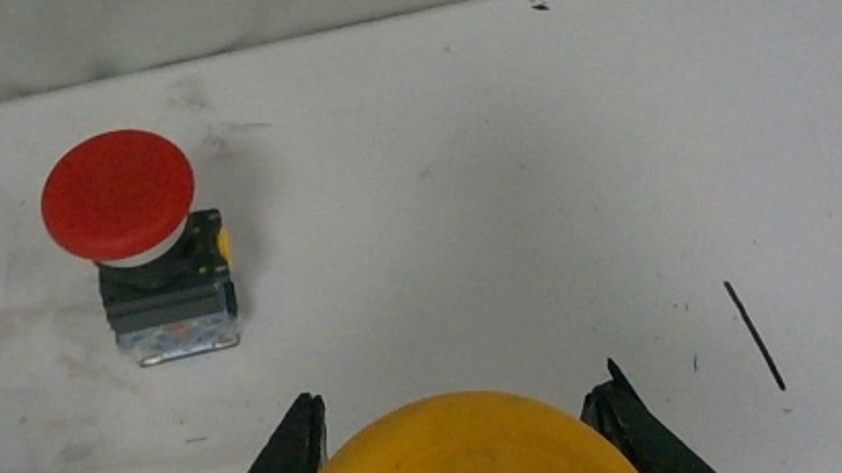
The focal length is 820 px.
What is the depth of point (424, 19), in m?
0.332
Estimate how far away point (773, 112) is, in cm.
30.1
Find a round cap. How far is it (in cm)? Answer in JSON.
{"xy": [118, 194], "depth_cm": 20.2}
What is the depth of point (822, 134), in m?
0.295
